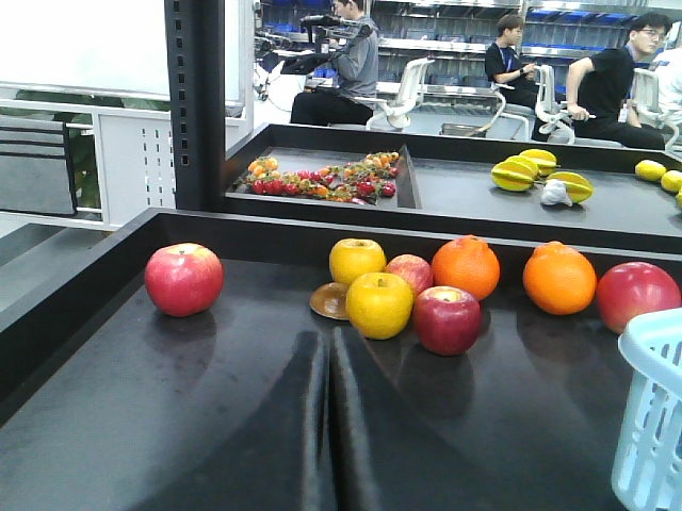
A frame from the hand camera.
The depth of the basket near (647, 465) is 15 in.
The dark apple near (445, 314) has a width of 3 in.
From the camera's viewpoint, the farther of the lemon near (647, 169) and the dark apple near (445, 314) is the lemon.
